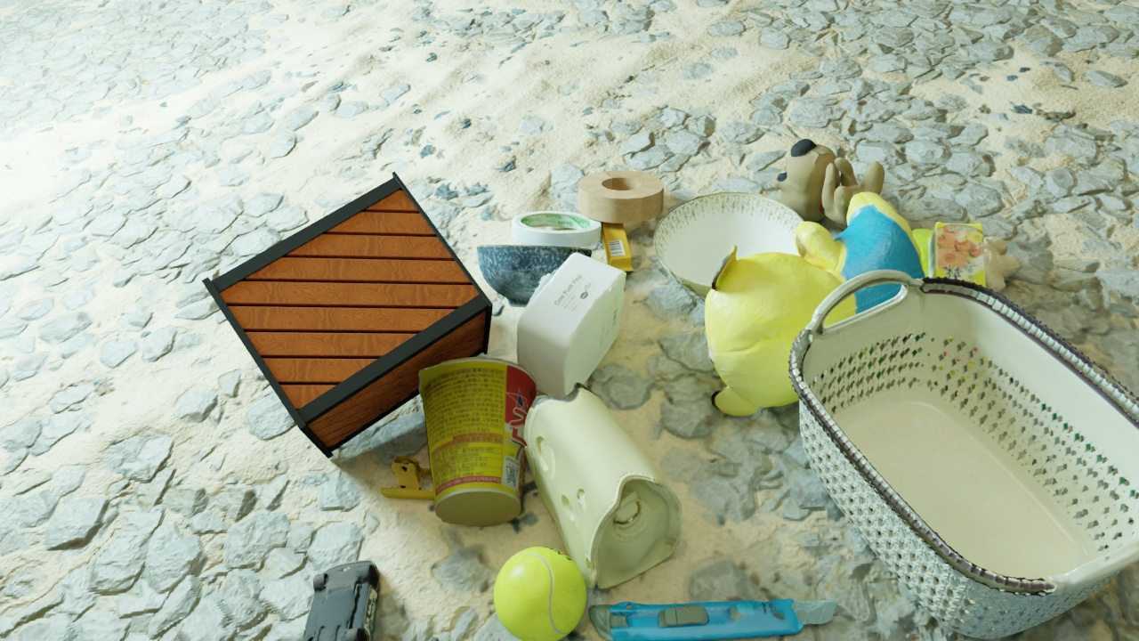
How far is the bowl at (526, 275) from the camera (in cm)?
80.5
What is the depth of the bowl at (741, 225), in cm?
79.3
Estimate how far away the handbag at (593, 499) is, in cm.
60.9
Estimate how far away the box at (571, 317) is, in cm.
74.0
